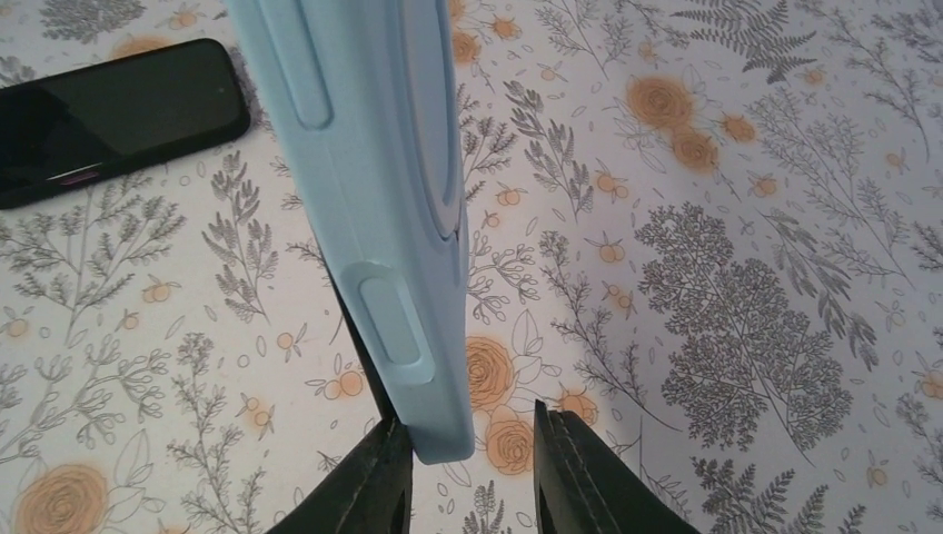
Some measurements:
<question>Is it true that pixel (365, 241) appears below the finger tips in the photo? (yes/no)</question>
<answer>No.</answer>
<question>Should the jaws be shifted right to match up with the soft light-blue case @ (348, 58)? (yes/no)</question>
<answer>No.</answer>
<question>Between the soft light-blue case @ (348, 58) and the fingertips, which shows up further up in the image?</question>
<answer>The soft light-blue case @ (348, 58).</answer>
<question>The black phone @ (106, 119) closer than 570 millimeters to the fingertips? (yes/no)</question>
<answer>Yes.</answer>
